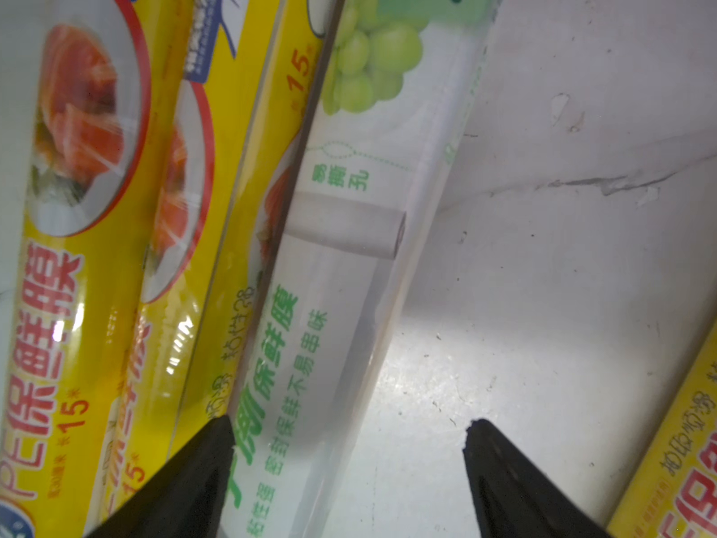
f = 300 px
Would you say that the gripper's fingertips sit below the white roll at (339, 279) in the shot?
Yes.
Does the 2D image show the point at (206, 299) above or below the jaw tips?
The point at (206, 299) appears above the jaw tips in the 2D image.
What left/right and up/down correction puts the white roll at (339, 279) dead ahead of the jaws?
Shift 0.5 cm to the left and 4.4 cm up.
